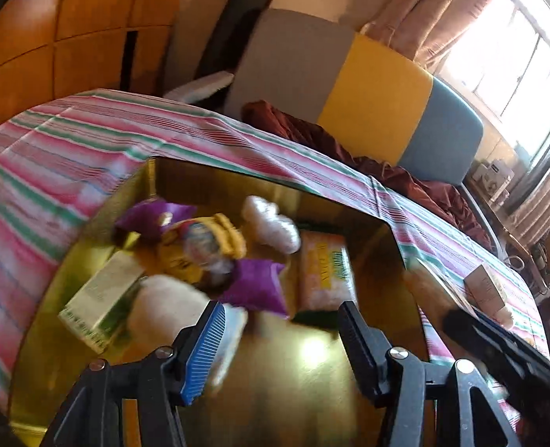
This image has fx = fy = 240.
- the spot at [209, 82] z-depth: 66 cm
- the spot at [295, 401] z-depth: 15 cm
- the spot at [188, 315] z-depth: 13 cm
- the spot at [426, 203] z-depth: 48 cm
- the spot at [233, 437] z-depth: 11 cm
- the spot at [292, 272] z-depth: 23 cm
